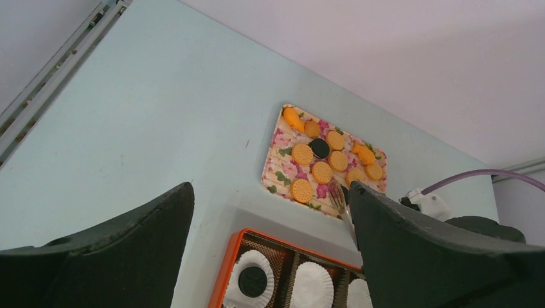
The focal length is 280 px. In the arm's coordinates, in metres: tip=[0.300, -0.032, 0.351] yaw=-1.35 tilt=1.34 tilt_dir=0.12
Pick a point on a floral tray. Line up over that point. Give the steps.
Floral tray: pixel (283, 170)
Spot straight below the gripper: (184, 251)
Error right in the image ≈ 0.170 m
Error up in the image ≈ 0.163 m
Image right, in the arm's axes = (cos(yaw), sin(yaw)) = (cos(-1.35), sin(-1.35)) = (0.219, -0.976)
Image up, in the arm's axes = (-sin(yaw), cos(yaw)) = (0.976, 0.219)
Move = error right × image right + error up × image up = 0.170 × (0.219, -0.976) + 0.163 × (0.976, 0.219) = (0.196, -0.130) m
Target = tip + move = (0.300, -0.032) + (0.196, -0.130) = (0.496, -0.162) m
Length of the move = √(0.196² + (-0.130)²) = 0.235 m
Lined up before moving (within 0.02 m)? 0.235 ≥ 0.02, so no
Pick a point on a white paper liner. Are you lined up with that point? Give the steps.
White paper liner: pixel (252, 258)
Spot straight below the gripper: (184, 251)
Error right in the image ≈ 0.111 m
Error up in the image ≈ -0.007 m
Image right, in the arm's axes = (cos(yaw), sin(yaw)) = (cos(-1.35), sin(-1.35)) = (0.219, -0.976)
Image up, in the arm's axes = (-sin(yaw), cos(yaw)) = (0.976, 0.219)
Move = error right × image right + error up × image up = 0.111 × (0.219, -0.976) + (-0.007) × (0.976, 0.219) = (0.017, -0.110) m
Target = tip + move = (0.300, -0.032) + (0.017, -0.110) = (0.317, -0.142) m
Length of the move = √(0.017² + (-0.110)²) = 0.111 m
Lined up (within 0.02 m)? 0.111 ≥ 0.02, so no
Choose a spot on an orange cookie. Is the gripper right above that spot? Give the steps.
Orange cookie: pixel (322, 172)
Spot straight below the gripper: (184, 251)
Error right in the image ≈ 0.258 m
Error up in the image ≈ 0.168 m
Image right, in the arm's axes = (cos(yaw), sin(yaw)) = (cos(-1.35), sin(-1.35)) = (0.219, -0.976)
Image up, in the arm's axes = (-sin(yaw), cos(yaw)) = (0.976, 0.219)
Move = error right × image right + error up × image up = 0.258 × (0.219, -0.976) + 0.168 × (0.976, 0.219) = (0.220, -0.215) m
Target = tip + move = (0.300, -0.032) + (0.220, -0.215) = (0.520, -0.247) m
Length of the move = √(0.220² + (-0.215)²) = 0.308 m
Lined up (within 0.02 m)? 0.308 ≥ 0.02, so no
